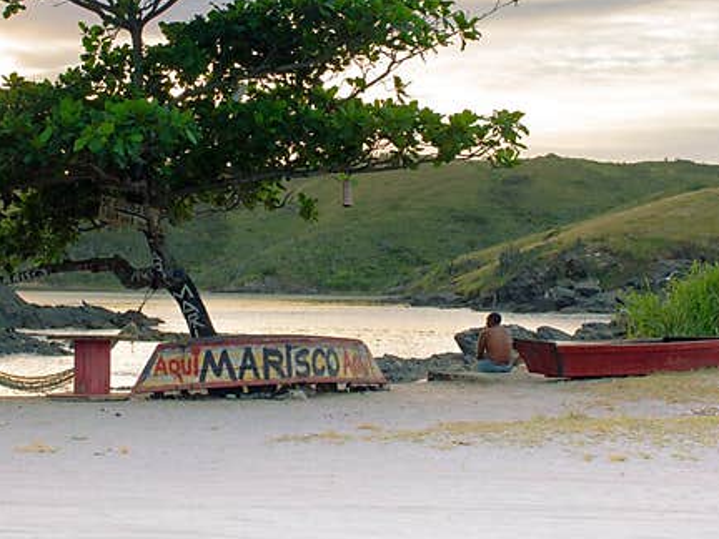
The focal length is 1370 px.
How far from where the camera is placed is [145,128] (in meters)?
18.6

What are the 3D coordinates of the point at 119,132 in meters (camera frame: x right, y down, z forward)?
(-3.28, -1.87, 18.49)

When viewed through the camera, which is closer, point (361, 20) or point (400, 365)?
point (361, 20)

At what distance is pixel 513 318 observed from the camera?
7616cm

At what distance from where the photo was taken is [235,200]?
937 inches

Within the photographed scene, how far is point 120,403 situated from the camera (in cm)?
1887

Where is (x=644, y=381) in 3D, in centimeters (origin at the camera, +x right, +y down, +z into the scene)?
(442, 174, 2166)

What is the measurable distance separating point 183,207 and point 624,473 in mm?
12439

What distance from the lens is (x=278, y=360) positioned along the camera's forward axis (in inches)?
783

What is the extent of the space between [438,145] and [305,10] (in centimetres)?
310

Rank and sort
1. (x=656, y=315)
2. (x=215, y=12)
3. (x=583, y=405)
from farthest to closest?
(x=656, y=315) → (x=215, y=12) → (x=583, y=405)

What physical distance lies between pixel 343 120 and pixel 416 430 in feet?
21.0

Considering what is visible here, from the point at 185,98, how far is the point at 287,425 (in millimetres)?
7344

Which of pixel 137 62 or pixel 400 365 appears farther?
pixel 400 365

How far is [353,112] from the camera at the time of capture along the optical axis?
20.7 m

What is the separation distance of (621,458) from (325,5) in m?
10.6

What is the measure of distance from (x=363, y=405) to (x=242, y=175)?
510 cm

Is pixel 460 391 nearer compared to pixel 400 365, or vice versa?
pixel 460 391

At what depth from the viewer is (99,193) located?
22657 mm

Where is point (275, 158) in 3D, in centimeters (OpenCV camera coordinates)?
(-133, -175, 2160)

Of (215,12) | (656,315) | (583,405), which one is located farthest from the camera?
(656,315)

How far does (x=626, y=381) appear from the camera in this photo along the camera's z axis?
2179 cm

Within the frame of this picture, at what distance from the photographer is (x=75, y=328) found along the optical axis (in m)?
61.6
